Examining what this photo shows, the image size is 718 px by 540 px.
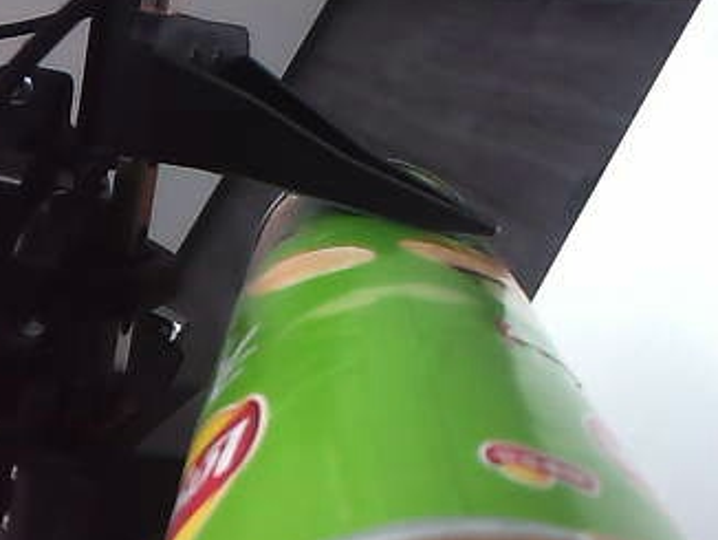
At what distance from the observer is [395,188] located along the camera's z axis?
0.230m

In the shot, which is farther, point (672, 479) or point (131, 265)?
point (672, 479)

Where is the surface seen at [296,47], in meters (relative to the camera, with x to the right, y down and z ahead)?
(-0.200, -0.710, 3.200)

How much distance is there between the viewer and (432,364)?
0.141 m

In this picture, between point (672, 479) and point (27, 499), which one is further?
point (672, 479)

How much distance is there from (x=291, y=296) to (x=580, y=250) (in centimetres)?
45.6

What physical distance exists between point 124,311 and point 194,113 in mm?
62

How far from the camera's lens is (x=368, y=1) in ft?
10.810

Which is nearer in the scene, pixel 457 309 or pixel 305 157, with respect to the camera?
pixel 457 309

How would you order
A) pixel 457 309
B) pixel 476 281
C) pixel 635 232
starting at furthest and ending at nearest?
pixel 635 232
pixel 476 281
pixel 457 309

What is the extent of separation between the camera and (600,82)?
1.942 metres

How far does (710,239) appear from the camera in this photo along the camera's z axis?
52.1 centimetres

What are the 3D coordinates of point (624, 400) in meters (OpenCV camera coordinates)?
(0.140, 0.069, 0.521)

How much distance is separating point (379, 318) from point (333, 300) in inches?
0.58

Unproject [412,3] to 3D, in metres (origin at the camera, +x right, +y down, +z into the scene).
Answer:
(0.159, -0.799, 2.964)

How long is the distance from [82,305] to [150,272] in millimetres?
20

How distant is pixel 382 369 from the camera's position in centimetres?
13.9

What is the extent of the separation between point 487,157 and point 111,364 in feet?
6.465

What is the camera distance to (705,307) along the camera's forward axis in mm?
500

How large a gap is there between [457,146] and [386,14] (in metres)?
0.941

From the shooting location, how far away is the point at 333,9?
11.277ft

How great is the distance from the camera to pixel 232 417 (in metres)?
0.144

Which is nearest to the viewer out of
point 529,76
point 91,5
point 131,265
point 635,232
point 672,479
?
point 91,5
